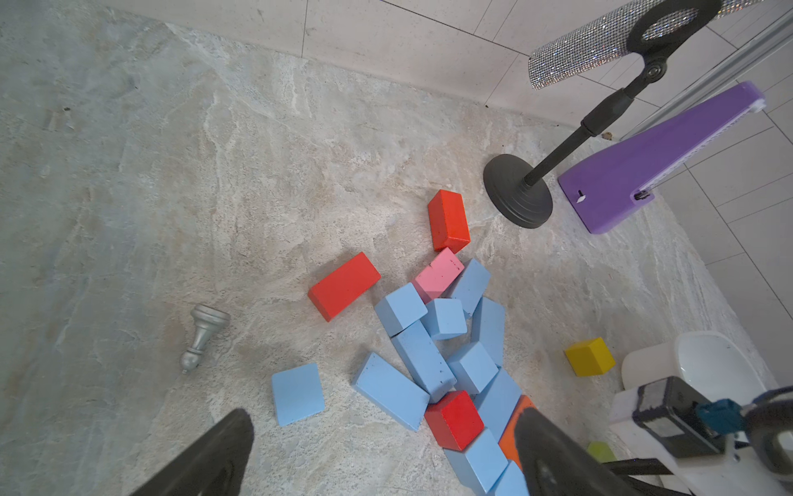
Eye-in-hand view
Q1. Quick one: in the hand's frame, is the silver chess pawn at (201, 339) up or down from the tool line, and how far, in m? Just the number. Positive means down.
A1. 0.039

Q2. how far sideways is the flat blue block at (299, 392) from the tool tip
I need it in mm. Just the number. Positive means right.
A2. -55

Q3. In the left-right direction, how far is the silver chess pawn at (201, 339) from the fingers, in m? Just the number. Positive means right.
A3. -0.122

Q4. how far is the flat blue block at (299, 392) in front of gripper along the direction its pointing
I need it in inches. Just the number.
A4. 2.3

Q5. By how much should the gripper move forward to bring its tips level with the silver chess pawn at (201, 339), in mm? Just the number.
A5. 80

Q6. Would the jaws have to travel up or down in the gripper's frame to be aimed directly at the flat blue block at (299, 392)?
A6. down

